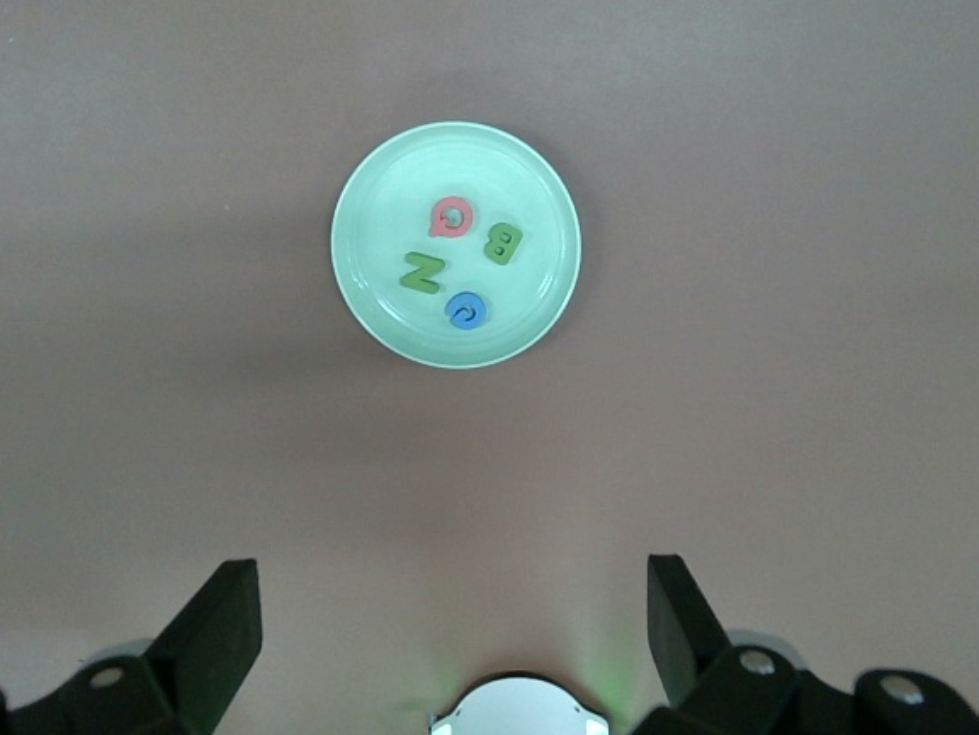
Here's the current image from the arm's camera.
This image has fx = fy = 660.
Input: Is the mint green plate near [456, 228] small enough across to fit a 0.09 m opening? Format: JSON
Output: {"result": false}
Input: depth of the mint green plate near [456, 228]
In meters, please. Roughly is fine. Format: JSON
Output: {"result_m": 0.54}
